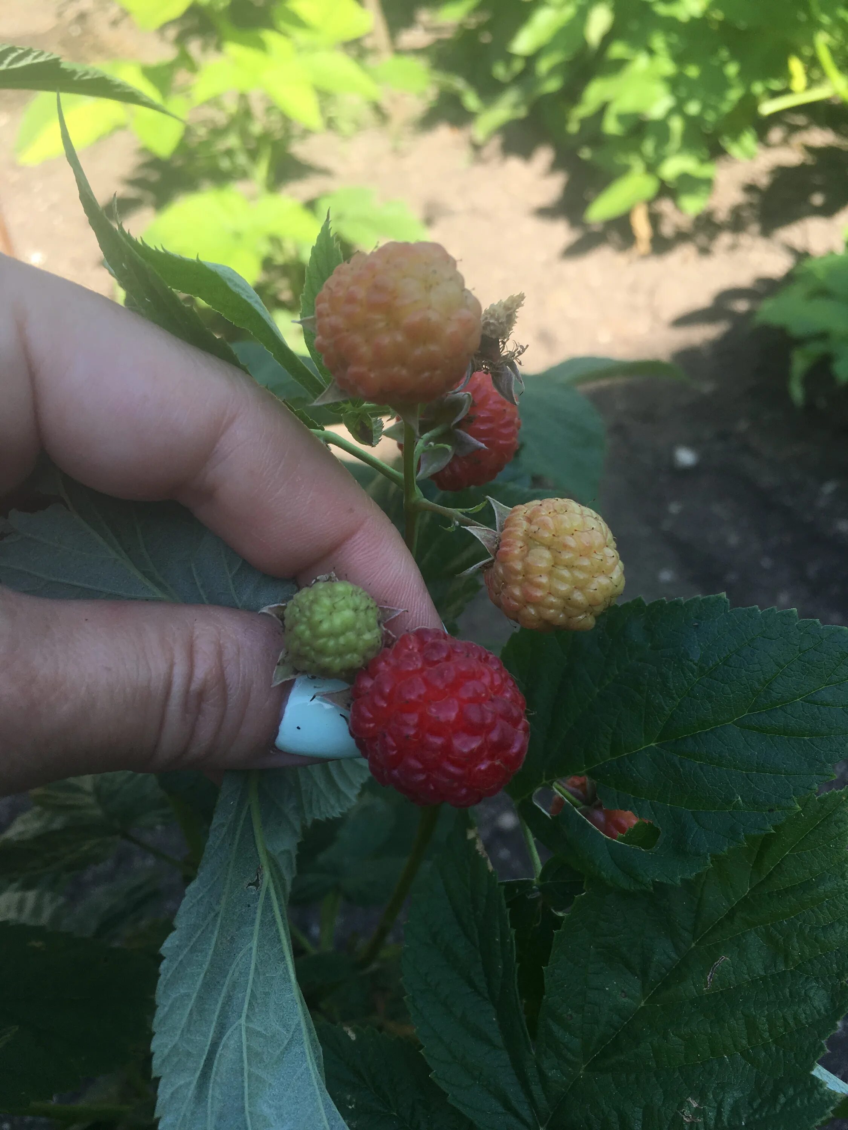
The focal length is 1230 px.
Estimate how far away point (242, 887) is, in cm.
16.2
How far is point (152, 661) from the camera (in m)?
0.158
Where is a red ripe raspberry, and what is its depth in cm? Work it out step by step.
Location: (439, 719)
Edge pixels: (371, 662), (509, 778)
Size in the image = √((509 - 371)² + (778 - 662)²) = 180 px
Physical size ≈ 2.2 cm
Depth = focal length × physical size / size in the image = 1230 × 2.2 / 180 = 15.0 cm
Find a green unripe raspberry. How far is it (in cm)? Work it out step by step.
Location: (332, 629)
Edge pixels: (290, 659), (373, 600)
Size in the image = √((373 - 290)² + (659 - 600)²) = 102 px
Physical size ≈ 1.3 cm
Depth = focal length × physical size / size in the image = 1230 × 1.3 / 102 = 15.7 cm
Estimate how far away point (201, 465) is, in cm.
16.4
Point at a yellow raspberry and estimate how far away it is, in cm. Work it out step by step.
Location: (397, 323)
Edge pixels: (323, 359), (469, 290)
Size in the image = √((469 - 323)² + (359 - 290)²) = 161 px
Physical size ≈ 1.8 cm
Depth = focal length × physical size / size in the image = 1230 × 1.8 / 161 = 13.8 cm
